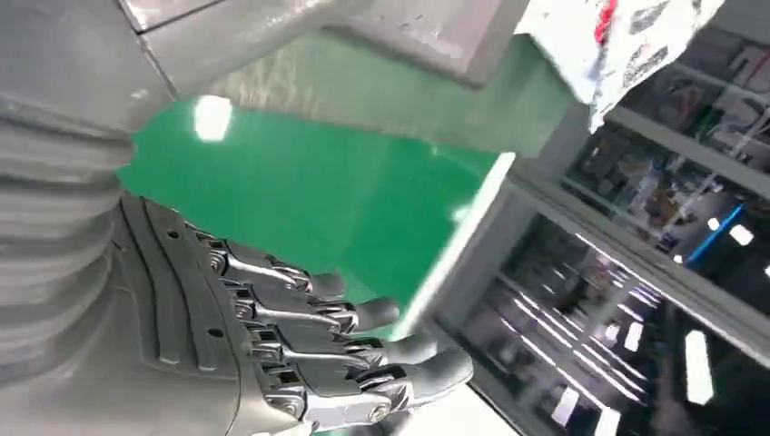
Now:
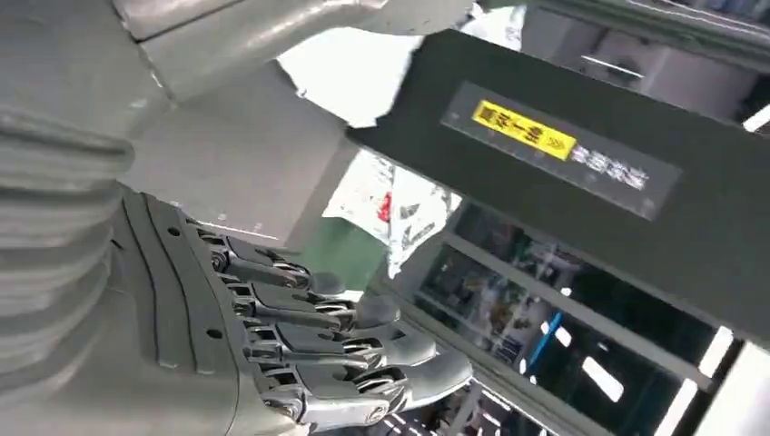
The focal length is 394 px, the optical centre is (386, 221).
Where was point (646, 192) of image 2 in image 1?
out of view
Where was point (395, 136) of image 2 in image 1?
out of view
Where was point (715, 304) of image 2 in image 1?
out of view
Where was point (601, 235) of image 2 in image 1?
out of view
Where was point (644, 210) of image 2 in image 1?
out of view
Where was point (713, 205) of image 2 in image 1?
out of view
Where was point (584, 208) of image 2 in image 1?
out of view
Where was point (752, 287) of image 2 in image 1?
out of view
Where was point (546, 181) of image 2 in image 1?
out of view
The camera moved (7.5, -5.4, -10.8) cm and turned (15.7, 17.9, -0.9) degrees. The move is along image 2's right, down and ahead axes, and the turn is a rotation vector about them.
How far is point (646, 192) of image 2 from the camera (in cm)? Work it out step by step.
Match in image 1: out of view, so can't triangulate
Estimated depth ≈ 32.1 cm
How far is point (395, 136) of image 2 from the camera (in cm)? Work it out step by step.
Match in image 1: out of view, so can't triangulate
Estimated depth ≈ 40.2 cm
